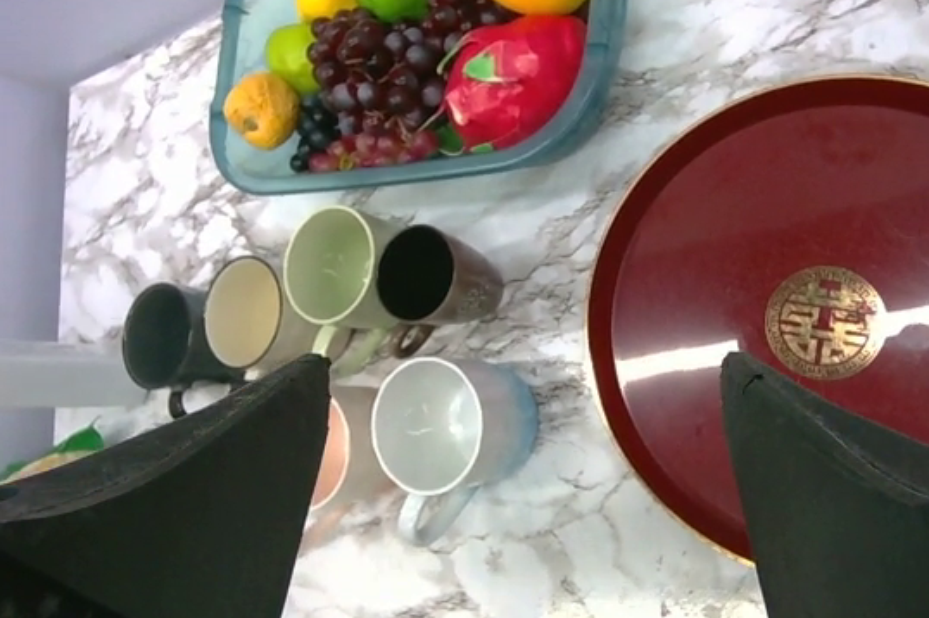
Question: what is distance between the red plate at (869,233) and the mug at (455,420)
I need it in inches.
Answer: That's roughly 12.7 inches.

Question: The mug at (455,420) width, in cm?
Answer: Maybe 10.8 centimetres.

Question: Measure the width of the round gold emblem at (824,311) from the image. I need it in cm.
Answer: I'd estimate 6.3 centimetres.

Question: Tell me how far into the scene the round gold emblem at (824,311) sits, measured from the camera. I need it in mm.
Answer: It's roughly 419 millimetres from the lens.

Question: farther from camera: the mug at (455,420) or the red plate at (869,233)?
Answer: Probably the mug.

